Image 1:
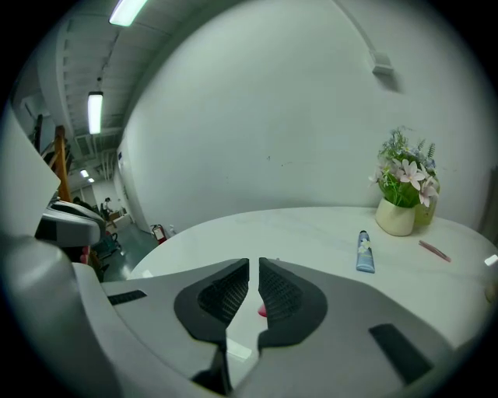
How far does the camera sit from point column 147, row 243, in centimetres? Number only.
171.3

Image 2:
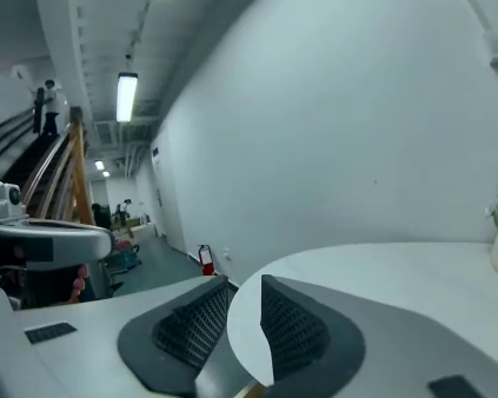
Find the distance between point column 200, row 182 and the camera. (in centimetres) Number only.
177.6

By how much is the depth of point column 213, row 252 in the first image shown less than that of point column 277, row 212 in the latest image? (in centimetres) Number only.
74.5

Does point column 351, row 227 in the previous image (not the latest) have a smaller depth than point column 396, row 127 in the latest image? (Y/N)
Y

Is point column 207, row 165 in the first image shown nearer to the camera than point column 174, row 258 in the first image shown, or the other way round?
point column 174, row 258 in the first image shown

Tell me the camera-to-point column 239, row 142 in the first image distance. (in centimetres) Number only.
52.8

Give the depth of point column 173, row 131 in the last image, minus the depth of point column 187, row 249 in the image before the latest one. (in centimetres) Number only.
186.7

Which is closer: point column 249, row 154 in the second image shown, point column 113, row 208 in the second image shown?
point column 249, row 154 in the second image shown

